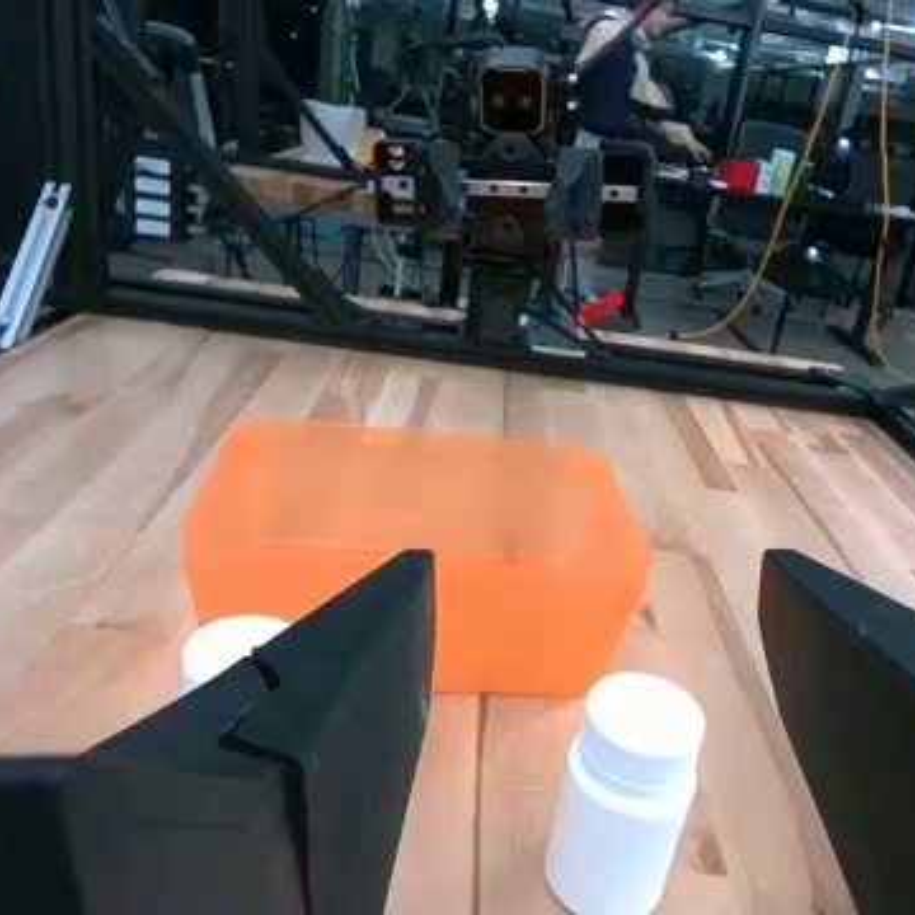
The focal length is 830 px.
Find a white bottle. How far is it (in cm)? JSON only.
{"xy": [636, 748], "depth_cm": 22.9}
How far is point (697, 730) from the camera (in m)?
0.239
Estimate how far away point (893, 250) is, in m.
3.901
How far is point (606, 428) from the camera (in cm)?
65.4
